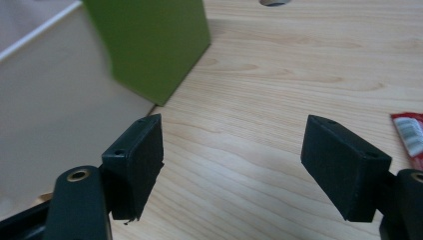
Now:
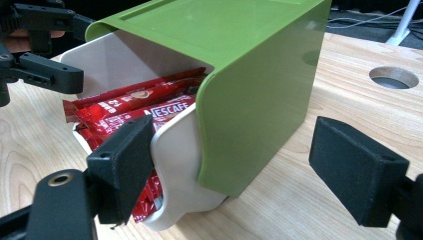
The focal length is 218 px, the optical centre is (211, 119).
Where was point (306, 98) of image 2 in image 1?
[202, 19]
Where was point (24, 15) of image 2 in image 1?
out of view
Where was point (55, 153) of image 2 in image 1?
out of view
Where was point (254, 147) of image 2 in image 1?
[161, 56]
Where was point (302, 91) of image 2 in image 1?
[193, 11]
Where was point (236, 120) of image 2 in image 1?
[129, 23]
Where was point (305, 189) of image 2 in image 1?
[215, 85]
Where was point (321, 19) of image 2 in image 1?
out of view
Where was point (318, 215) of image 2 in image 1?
[225, 97]
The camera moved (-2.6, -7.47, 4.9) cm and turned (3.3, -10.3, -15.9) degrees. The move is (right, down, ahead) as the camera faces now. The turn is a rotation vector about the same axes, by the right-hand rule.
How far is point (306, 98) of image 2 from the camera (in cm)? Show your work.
Same point in image 1: (202, 19)
Lens distortion: small
With the camera's turn undone = (202, 19) rotated by (-3.3, 10.3, 15.9) degrees = (267, 39)
Parallax in y = 39 - 98 = -59 px
Pixels from centre = 39 - 119 = -80 px
Depth = (focal length * move down - pixels from centre * move ahead) / parallax = (218 * (-7.47) - (-80) * 4.9) / (-59) = (-1628.46 - (-392)) / (-59) = -1236.46 / (-59) = 21.0 cm
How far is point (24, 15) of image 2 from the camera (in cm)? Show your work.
Same point in image 1: out of view, so can't triangulate
Depth by eye: about 19.6 cm
